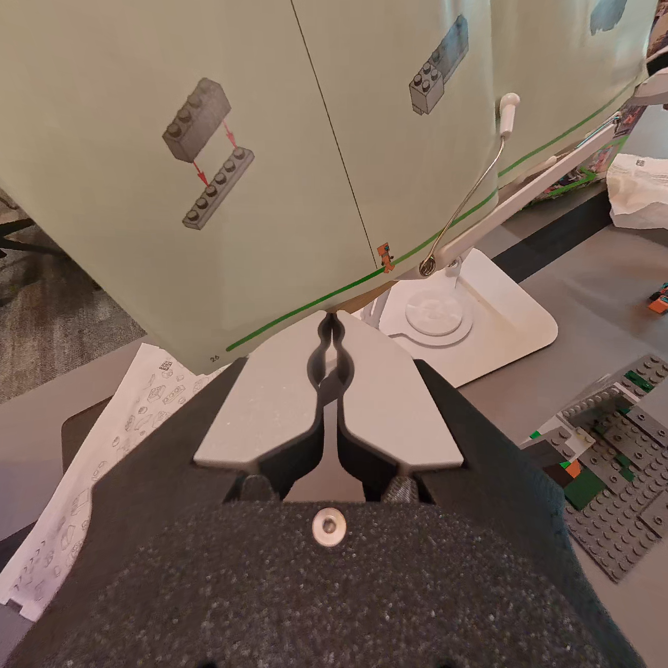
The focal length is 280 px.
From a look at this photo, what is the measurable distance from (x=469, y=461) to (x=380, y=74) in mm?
124

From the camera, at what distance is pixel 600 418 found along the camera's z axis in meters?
0.248

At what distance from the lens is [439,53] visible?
102mm

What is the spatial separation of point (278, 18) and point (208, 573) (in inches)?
5.26

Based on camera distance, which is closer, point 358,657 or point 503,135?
point 358,657

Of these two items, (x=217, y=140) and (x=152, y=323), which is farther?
(x=152, y=323)

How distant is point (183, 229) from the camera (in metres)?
0.097

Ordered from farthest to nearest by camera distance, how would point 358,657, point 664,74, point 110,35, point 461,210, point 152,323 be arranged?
point 664,74
point 461,210
point 152,323
point 110,35
point 358,657

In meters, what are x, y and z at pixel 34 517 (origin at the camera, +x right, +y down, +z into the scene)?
(-0.271, 0.166, 0.253)

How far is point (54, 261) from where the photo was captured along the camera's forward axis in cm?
157.6

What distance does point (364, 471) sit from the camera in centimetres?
7.1

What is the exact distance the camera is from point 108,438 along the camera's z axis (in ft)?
0.906

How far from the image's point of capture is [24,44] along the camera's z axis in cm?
6.8

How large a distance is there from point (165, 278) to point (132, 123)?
4.6 centimetres

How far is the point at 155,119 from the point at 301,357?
0.272 feet

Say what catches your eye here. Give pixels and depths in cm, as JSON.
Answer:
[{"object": "printed white parts sheet", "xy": [108, 452], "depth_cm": 26.6}, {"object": "open instruction booklet", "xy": [253, 181], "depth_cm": 9.7}, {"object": "partly built grey Lego model", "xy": [621, 470], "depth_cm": 22.9}, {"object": "crumpled white bag", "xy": [639, 195], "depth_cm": 36.4}, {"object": "white book stand", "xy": [506, 325], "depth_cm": 30.8}]

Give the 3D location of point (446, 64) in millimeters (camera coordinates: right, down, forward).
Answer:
(42, -100, 105)

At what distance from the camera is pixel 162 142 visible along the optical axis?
8.5 centimetres
